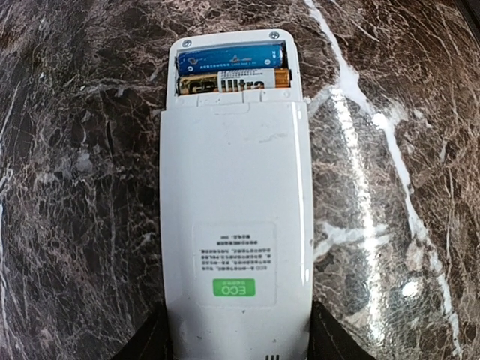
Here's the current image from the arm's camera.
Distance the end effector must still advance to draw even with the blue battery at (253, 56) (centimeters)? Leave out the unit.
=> 4.3
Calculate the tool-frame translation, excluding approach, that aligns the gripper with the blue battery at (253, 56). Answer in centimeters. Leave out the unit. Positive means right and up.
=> [0.5, 9.4]
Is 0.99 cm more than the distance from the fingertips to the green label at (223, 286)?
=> no
